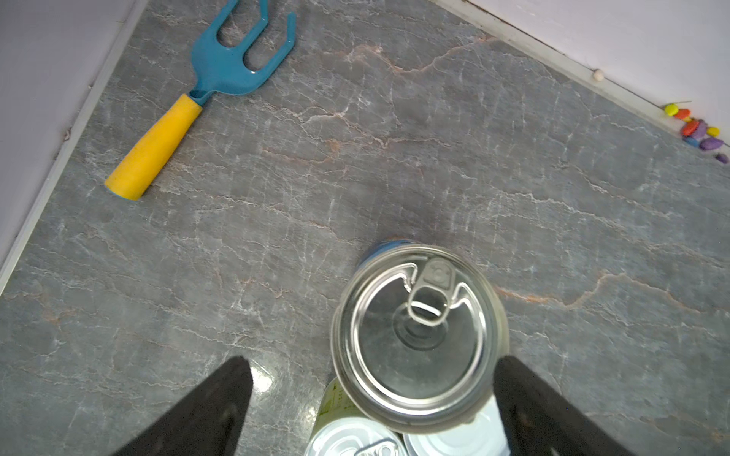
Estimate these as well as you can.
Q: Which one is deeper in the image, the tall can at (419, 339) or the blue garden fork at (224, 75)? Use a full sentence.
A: Between the blue garden fork at (224, 75) and the tall can at (419, 339), the more distant from the lens is the blue garden fork.
